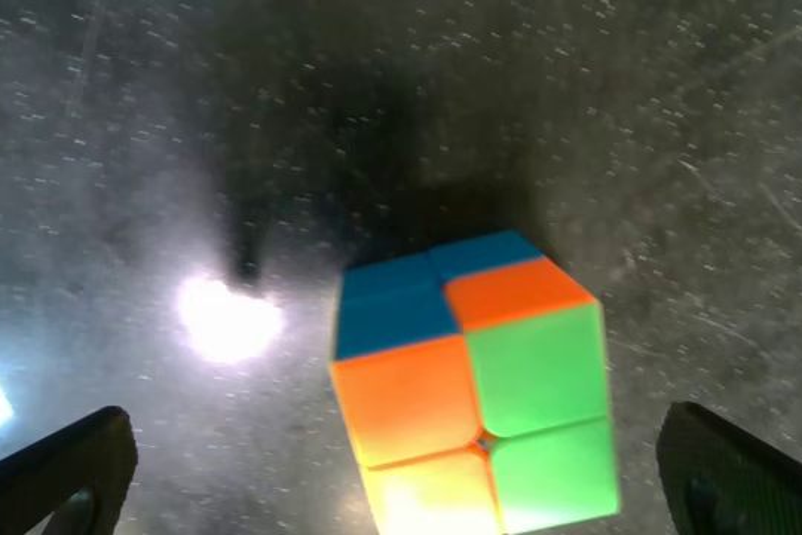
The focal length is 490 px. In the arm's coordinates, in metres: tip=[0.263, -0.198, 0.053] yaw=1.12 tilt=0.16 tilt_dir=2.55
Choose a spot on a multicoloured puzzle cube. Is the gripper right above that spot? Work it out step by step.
Multicoloured puzzle cube: at (471, 388)
Going straight down, the gripper lands at: (367, 444)
Offset right in the image ≈ 0.020 m
Offset up in the image ≈ 0.014 m
Image right, in the arm's axes = (cos(yaw), sin(yaw)) = (cos(1.12), sin(1.12)) = (0.436, 0.900)
Image up, in the arm's axes = (-sin(yaw), cos(yaw)) = (-0.900, 0.436)
Move = offset right · image right + offset up · image up = 0.020 · (0.436, 0.900) + 0.014 · (-0.900, 0.436) = (-0.004, 0.024) m
New position = tip + move = (0.263, -0.198) + (-0.004, 0.024) = (0.259, -0.174) m
Length of the move = √((-0.004)² + 0.024²) = 0.024 m
Lined up (within 0.02 m)? 0.024 ≥ 0.02, so no
